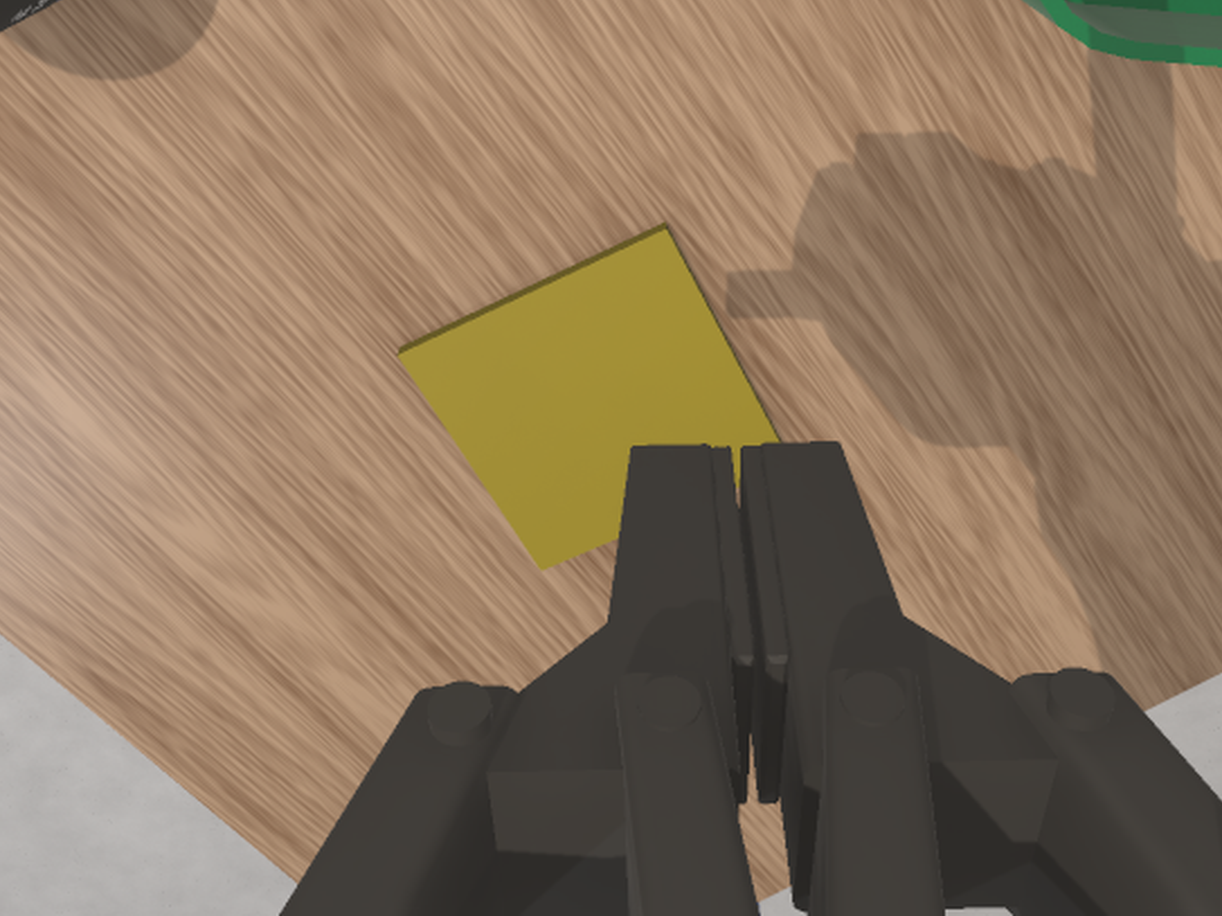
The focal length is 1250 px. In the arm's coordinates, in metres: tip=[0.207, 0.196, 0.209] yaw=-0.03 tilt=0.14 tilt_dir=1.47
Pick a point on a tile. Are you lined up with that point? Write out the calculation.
Tile: pixel (586, 388)
Spot straight below the gripper: (663, 40)
Gap right in the picture: about -0.022 m
Gap up in the picture: about -0.093 m
Picture right, in the arm's axes = (cos(yaw), sin(yaw)) = (cos(-0.03), sin(-0.03)) = (1.000, -0.030)
Picture up, in the arm's axes = (-sin(yaw), cos(yaw)) = (0.030, 1.000)
Move = gap right * picture right + gap up * picture up = -0.022 * (1.000, -0.030) + (-0.093) * (0.030, 1.000) = (-0.025, -0.092) m
Goal = tip + move = (0.207, 0.196) + (-0.025, -0.092) = (0.182, 0.104) m
Distance to move = sqrt((-0.025)^2 + (-0.092)^2) = 0.095 m
Lined up (within 0.02 m)? 0.095 >= 0.02, so no
